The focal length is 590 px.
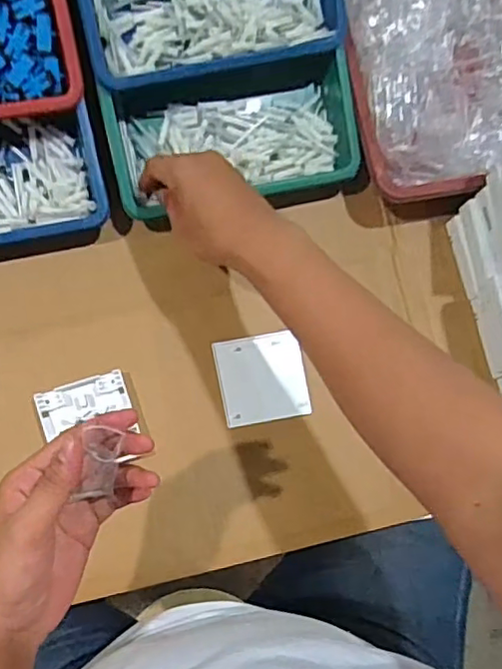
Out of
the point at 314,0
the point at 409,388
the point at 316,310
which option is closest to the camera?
the point at 409,388

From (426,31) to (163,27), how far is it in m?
0.268

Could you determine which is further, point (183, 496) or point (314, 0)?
point (314, 0)

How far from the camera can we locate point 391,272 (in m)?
0.651

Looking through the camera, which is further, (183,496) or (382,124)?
(382,124)

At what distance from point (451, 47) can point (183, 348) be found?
417 millimetres

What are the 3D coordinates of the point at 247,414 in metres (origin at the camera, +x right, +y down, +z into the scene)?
(-0.005, 0.082, 0.583)

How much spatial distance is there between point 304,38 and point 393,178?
0.157 meters

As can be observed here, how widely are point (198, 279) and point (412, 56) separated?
30.9 centimetres

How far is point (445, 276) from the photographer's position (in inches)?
26.04

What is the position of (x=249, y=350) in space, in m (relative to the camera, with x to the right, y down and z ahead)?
(-0.003, 0.020, 0.600)

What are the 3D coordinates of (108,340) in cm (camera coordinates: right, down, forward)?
(-14.2, 0.8, 57.8)

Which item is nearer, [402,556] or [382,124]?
[402,556]

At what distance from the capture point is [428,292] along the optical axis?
0.654 metres

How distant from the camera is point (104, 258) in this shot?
22.95 inches

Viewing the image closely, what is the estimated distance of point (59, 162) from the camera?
590 mm

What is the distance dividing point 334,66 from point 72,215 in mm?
290

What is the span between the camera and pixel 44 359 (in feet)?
1.854

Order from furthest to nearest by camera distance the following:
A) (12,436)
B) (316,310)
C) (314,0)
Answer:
(314,0) > (12,436) > (316,310)

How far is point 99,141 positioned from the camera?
582 mm

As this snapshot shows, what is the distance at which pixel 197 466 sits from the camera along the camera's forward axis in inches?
22.09

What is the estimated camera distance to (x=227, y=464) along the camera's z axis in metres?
0.565

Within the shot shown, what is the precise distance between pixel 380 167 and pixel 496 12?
208 mm
